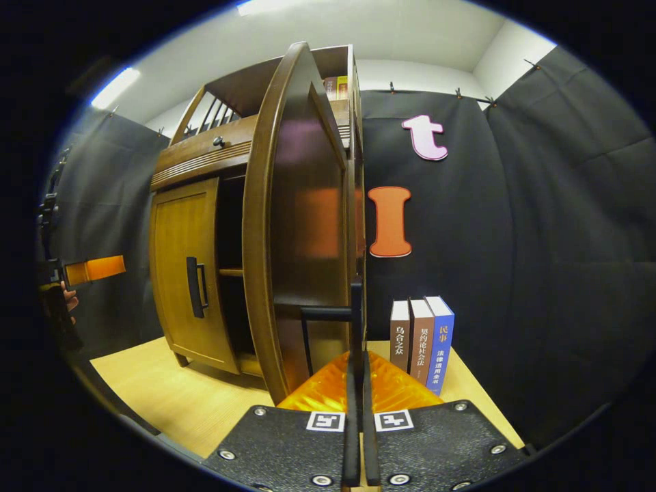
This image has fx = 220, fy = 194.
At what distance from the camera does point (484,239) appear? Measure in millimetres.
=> It's about 703 millimetres away.
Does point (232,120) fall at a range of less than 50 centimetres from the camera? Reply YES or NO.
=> NO
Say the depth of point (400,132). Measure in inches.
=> The depth is 31.4 inches.
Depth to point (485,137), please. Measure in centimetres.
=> Looks like 69.8 centimetres.
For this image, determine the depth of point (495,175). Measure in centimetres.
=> 68.6 centimetres, roughly.
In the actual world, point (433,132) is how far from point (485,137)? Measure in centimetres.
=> approx 26.9 centimetres
